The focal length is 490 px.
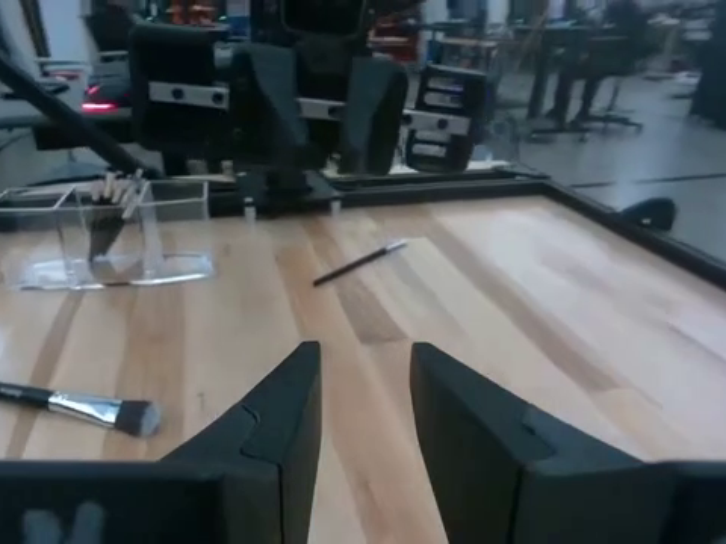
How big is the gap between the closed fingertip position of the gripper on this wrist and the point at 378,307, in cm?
31.7

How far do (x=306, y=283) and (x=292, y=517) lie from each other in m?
0.394

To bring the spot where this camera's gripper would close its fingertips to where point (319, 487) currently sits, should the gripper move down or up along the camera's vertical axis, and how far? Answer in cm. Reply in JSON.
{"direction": "down", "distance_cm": 9.6}

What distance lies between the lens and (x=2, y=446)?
0.263 metres

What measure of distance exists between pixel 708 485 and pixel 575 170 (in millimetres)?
4108

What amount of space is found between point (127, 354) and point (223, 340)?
0.070m

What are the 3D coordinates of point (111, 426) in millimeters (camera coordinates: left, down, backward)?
(151, 93, -280)

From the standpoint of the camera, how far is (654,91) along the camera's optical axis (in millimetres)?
4374

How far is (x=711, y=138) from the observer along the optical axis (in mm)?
4372

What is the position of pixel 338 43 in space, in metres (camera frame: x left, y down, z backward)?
(0.014, -0.119, -0.256)

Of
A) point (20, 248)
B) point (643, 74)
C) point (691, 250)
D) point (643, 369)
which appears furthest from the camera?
point (643, 74)

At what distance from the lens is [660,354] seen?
1.276ft

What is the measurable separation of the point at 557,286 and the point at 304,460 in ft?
1.467

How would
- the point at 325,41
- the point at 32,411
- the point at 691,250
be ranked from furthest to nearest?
1. the point at 691,250
2. the point at 32,411
3. the point at 325,41

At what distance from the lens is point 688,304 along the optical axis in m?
0.460

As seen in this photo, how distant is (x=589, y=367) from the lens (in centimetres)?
37.0

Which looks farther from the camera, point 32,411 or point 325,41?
point 32,411

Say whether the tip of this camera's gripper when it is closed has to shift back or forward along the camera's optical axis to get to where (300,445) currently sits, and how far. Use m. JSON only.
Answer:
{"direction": "back", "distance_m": 0.040}

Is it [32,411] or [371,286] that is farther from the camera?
[371,286]

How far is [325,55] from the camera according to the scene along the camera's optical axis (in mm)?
250

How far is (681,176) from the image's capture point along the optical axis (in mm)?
3754

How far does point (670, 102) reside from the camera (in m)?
4.512

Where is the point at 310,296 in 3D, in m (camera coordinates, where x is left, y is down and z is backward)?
(0.047, 0.022, -0.435)

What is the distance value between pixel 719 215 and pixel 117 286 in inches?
140.58

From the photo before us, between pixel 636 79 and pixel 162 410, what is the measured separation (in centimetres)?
503.1

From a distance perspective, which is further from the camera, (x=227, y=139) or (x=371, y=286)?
(x=371, y=286)

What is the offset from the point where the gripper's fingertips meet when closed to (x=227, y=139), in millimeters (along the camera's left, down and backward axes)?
(70, -87, -137)
